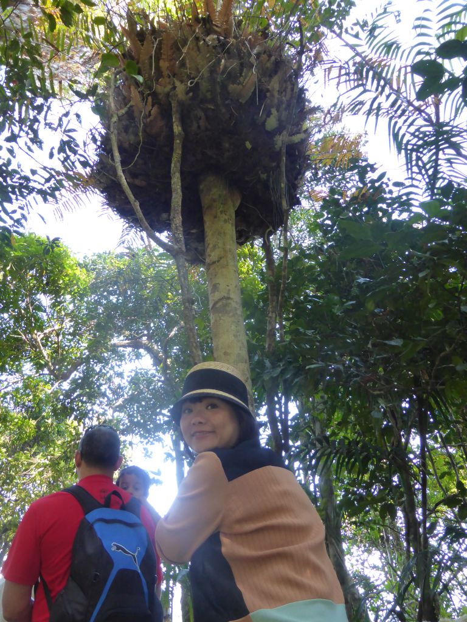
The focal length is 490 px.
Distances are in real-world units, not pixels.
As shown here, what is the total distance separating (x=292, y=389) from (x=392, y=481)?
0.99 m

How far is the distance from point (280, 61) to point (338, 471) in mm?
2507

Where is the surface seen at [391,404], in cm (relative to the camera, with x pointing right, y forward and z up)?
(94, 291, -55)

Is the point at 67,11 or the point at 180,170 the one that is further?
the point at 180,170

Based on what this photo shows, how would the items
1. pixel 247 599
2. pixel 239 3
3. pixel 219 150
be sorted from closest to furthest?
pixel 247 599 → pixel 219 150 → pixel 239 3

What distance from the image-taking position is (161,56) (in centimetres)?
270

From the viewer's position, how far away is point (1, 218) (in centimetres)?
360

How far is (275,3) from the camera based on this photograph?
3193mm

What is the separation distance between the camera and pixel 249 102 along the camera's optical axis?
274cm

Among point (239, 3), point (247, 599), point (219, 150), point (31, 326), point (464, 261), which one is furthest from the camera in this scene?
point (31, 326)

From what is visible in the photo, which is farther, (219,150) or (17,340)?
(17,340)

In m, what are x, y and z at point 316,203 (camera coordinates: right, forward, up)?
(1.08, 6.40, 1.40)

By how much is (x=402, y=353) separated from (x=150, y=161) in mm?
1796

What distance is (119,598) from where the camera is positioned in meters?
1.66

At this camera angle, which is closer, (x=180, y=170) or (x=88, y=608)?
(x=88, y=608)

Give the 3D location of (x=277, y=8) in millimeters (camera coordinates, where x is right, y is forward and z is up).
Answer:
(303, 3389, 2082)

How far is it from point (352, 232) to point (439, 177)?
3.30 feet

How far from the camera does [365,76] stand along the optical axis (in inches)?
136

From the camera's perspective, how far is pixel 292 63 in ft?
9.77

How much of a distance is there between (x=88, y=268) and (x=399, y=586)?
9.00m

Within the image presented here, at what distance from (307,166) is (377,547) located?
861 cm

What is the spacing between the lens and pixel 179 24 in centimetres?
275

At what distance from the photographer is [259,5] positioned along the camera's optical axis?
302cm
